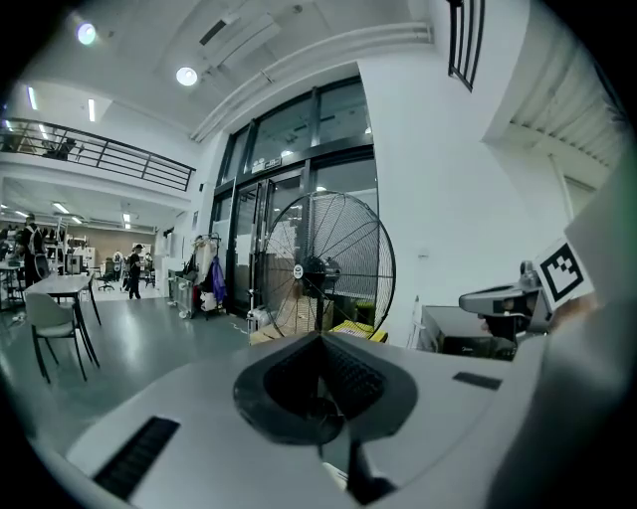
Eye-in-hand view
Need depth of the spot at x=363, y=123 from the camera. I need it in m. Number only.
1.746

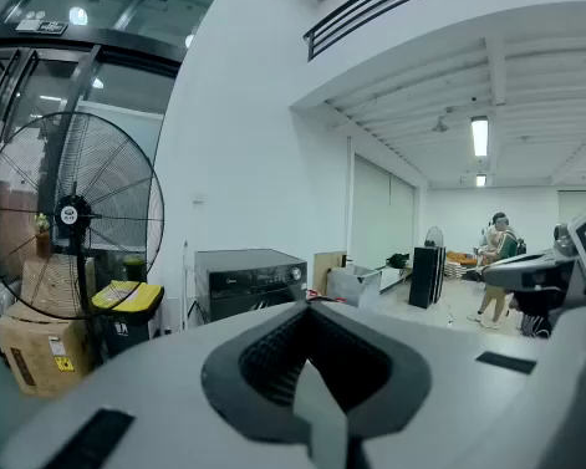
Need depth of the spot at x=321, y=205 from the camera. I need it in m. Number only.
2.358

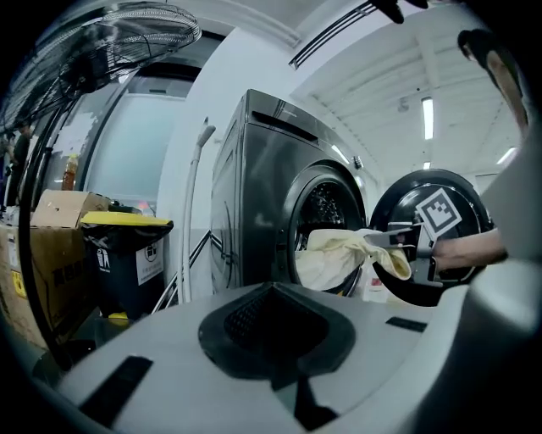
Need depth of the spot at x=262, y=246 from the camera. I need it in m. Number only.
0.211

